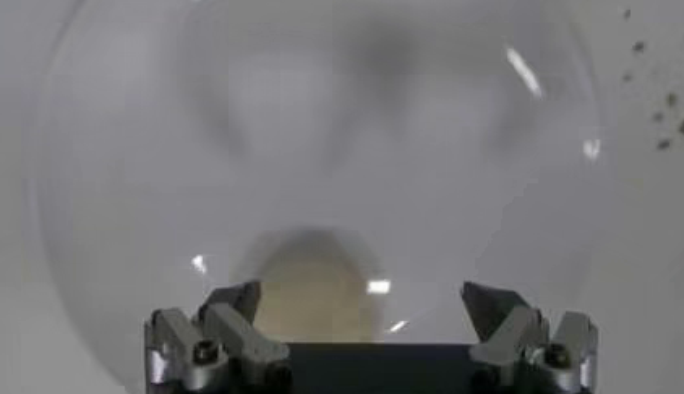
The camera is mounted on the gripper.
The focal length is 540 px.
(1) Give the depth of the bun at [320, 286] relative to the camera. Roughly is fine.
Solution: 32 cm
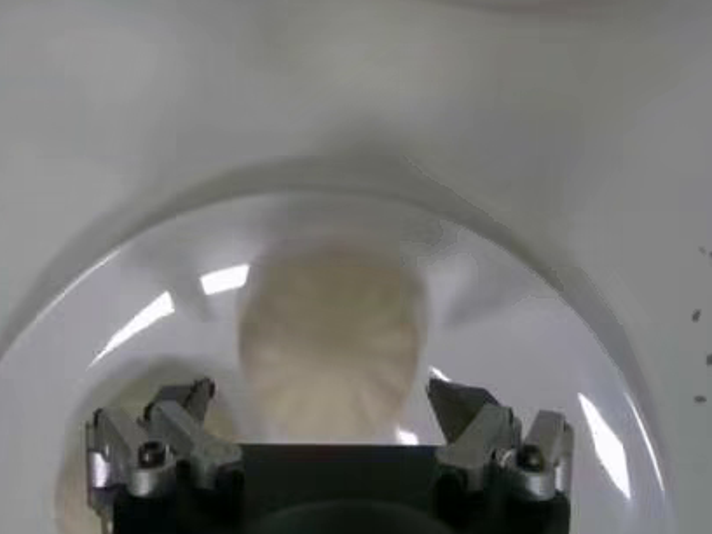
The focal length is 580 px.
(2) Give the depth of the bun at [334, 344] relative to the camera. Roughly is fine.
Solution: 27 cm
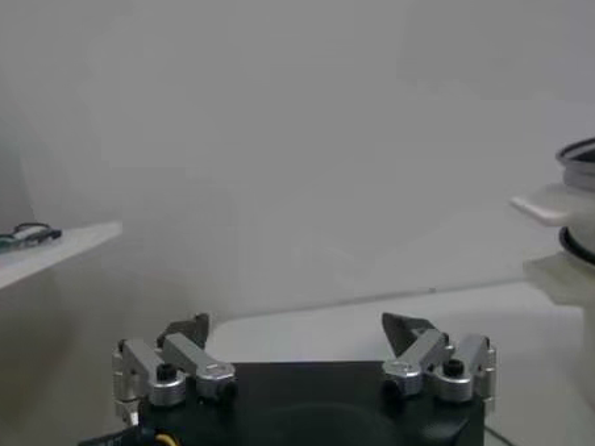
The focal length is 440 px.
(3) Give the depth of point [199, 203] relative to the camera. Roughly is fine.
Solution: 71 cm
